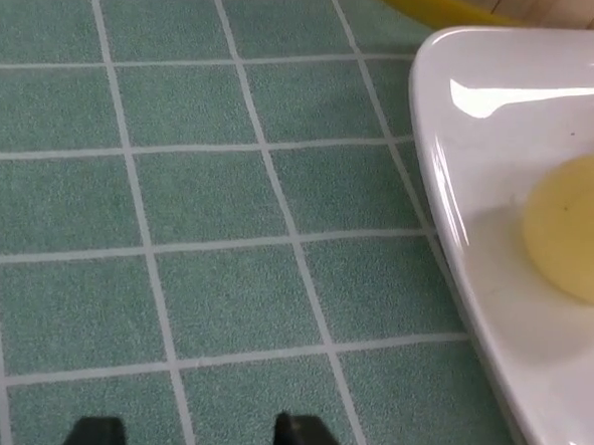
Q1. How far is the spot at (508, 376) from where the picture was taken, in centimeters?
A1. 26.4 centimeters.

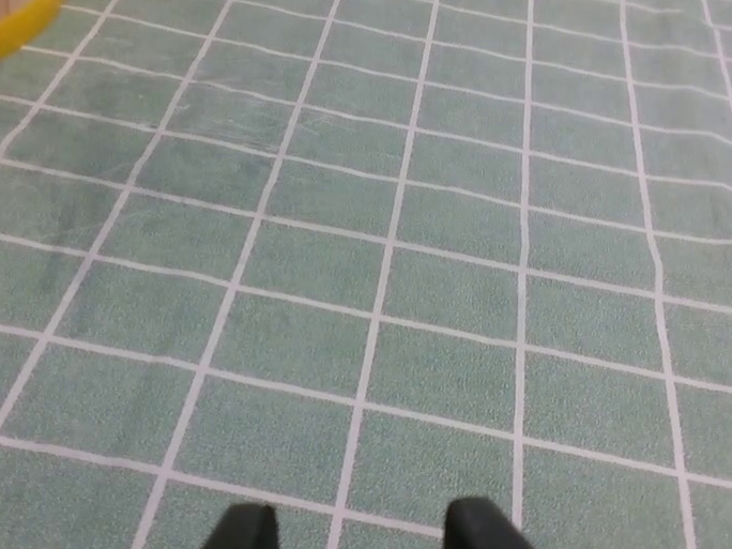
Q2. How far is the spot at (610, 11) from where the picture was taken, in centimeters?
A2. 52.8 centimeters.

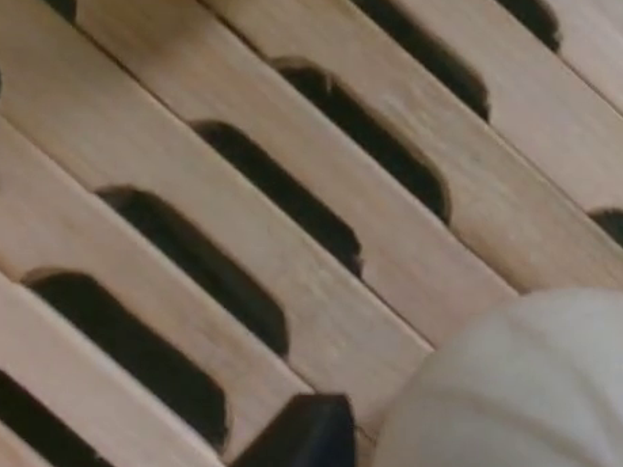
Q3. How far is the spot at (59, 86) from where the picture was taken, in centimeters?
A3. 17.0 centimeters.

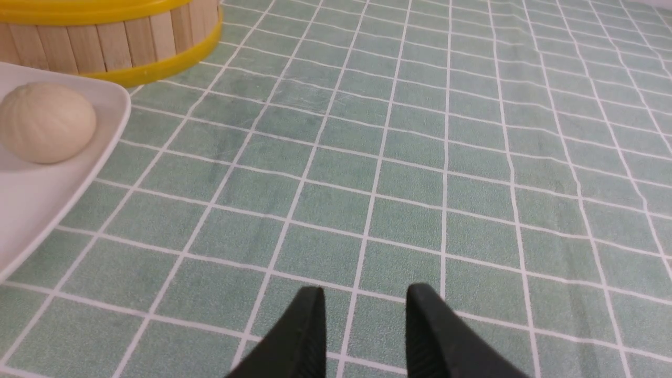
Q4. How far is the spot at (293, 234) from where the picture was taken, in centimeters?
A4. 28.6 centimeters.

